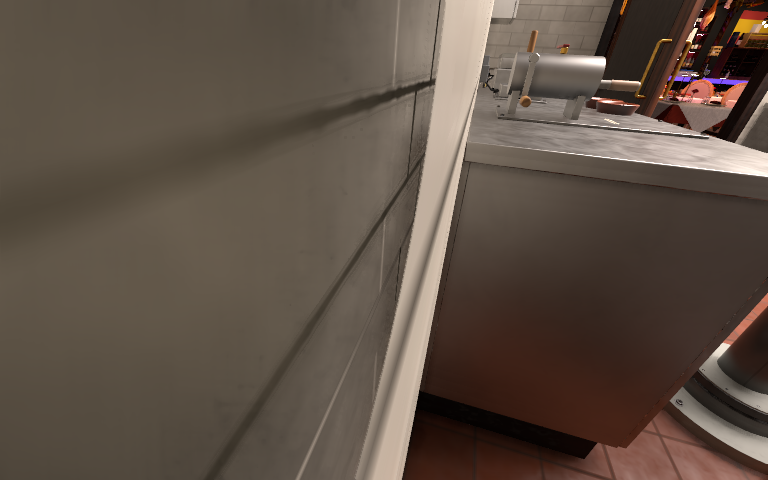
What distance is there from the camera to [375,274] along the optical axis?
29.5 cm

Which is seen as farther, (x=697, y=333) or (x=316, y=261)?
(x=697, y=333)

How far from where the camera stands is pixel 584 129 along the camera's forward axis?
30.54 inches

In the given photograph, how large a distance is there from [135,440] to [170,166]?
0.07 m

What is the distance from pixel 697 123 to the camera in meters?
3.77

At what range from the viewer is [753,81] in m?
2.52

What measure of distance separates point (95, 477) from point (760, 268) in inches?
35.25

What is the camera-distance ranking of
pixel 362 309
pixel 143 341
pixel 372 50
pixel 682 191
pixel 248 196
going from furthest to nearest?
1. pixel 682 191
2. pixel 362 309
3. pixel 372 50
4. pixel 248 196
5. pixel 143 341

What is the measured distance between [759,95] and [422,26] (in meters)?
3.88

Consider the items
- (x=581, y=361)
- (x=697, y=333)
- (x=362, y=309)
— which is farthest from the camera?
(x=581, y=361)

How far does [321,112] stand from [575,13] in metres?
3.48

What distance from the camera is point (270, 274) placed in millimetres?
115

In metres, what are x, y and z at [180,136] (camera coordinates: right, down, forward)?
(-0.046, -0.023, 0.068)

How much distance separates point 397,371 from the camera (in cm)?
2.9

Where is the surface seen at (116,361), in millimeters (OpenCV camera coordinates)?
(-56, 26, 64)

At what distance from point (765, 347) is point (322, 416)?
58.48 inches

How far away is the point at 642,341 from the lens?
2.261 feet

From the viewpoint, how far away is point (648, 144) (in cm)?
65.1

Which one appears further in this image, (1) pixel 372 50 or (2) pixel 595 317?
(2) pixel 595 317

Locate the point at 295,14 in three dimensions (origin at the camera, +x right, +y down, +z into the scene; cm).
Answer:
(-2.9, -7.4, 10.0)

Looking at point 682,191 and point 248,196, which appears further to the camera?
point 682,191

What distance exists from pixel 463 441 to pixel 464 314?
0.48 meters

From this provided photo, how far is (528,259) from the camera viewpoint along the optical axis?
66.9 centimetres
